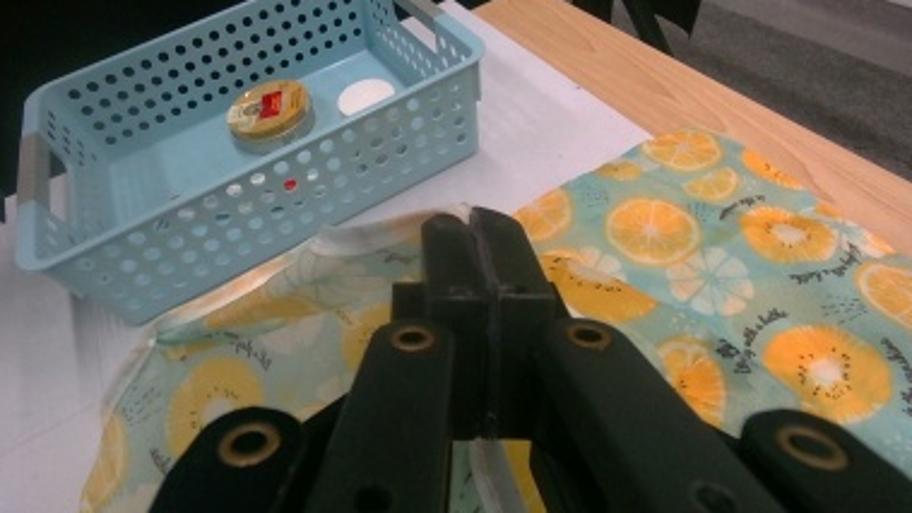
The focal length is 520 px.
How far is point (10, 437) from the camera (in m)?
0.304
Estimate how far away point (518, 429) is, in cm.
8.3
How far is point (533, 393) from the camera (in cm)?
8.1
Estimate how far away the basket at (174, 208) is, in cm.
31.0
